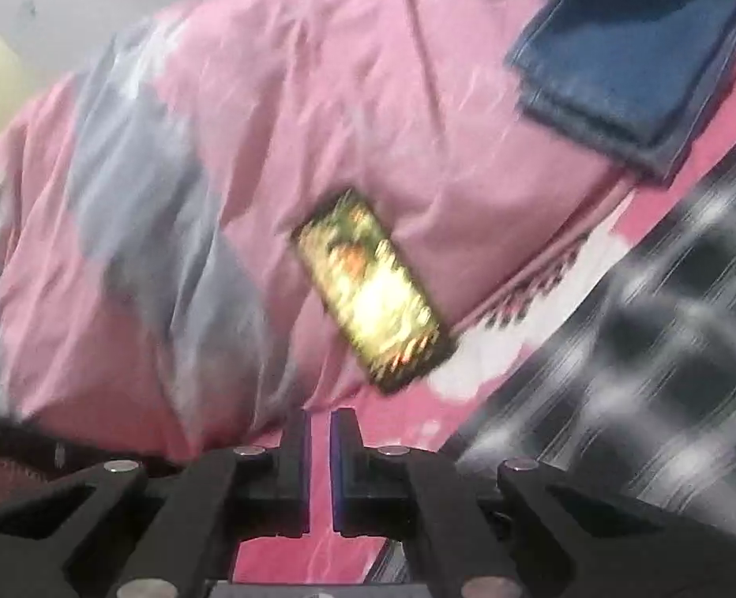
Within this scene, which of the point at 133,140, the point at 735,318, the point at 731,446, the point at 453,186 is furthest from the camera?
the point at 133,140

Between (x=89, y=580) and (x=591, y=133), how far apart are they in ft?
1.31

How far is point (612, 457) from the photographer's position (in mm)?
243

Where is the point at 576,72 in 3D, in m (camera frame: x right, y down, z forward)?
(0.153, -0.162, 0.382)

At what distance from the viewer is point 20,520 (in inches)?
2.58

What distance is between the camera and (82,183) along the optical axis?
1.678 ft

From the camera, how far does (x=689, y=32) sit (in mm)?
359

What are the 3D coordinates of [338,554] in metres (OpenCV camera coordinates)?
(-0.017, 0.161, 0.343)

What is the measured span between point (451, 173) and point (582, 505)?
0.36 metres

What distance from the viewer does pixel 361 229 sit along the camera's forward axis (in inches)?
18.46

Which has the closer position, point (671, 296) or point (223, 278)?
point (671, 296)

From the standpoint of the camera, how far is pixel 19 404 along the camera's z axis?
1.670ft

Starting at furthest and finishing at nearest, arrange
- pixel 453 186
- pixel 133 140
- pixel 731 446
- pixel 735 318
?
pixel 133 140
pixel 453 186
pixel 735 318
pixel 731 446

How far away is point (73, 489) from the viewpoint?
0.07m

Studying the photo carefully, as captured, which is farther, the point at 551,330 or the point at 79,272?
the point at 79,272

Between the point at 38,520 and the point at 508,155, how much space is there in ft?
1.30

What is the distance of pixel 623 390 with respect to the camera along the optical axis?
0.27 metres

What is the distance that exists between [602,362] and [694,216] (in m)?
0.11

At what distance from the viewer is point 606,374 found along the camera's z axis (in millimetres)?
284

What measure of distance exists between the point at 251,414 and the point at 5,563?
484mm

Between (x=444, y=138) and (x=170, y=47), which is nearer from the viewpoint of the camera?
(x=444, y=138)

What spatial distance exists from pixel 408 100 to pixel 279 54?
0.14 meters

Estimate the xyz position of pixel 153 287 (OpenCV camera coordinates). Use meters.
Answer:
(-0.190, -0.009, 0.497)
